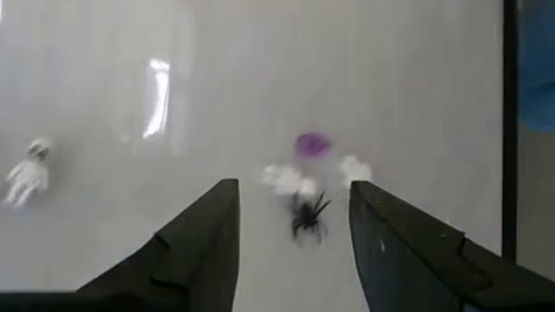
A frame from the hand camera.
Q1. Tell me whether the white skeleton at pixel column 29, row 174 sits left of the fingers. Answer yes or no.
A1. yes

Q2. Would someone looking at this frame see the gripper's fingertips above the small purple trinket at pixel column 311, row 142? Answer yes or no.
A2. no

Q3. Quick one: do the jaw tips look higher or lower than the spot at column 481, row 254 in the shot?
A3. higher

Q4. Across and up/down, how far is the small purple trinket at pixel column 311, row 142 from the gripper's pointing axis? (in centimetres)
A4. 2.6 centimetres to the right, then 5.6 centimetres down

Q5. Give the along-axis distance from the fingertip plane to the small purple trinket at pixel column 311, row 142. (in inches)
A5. ~6.8 inches

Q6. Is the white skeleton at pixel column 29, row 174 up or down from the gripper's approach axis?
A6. down

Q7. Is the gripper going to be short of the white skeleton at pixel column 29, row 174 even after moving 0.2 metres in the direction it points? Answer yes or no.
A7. no

